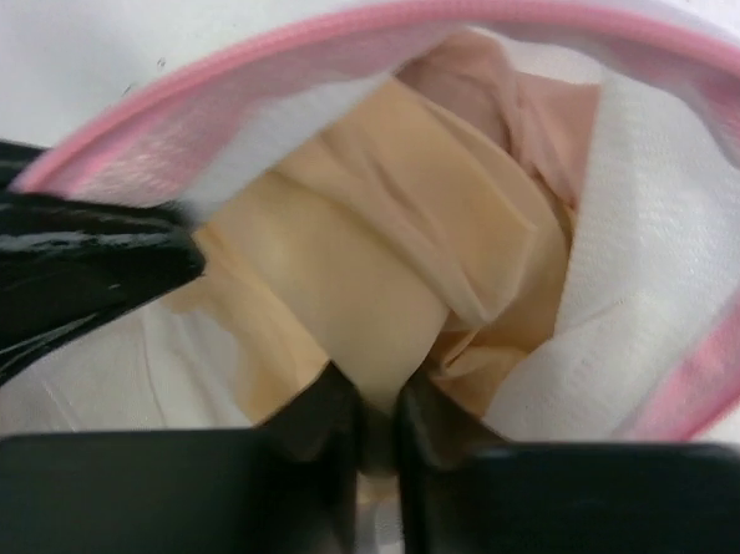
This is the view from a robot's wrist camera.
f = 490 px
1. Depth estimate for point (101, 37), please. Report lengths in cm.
23.5
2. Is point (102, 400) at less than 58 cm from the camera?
Yep
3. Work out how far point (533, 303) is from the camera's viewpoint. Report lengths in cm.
13.6
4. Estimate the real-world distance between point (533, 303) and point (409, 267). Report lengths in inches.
1.8
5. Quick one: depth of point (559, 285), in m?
0.137
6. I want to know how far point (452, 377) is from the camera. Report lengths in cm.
12.9
